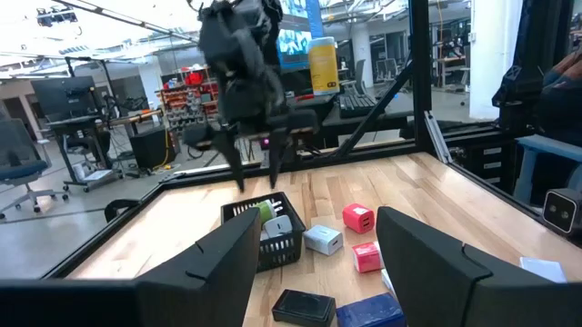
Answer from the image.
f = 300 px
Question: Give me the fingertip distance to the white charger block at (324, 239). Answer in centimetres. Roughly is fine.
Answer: 32 cm in a straight line.

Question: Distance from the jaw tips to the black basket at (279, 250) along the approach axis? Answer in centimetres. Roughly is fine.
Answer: Close to 23 cm.

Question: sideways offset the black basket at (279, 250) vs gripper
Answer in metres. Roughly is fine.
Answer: 0.03 m to the left.

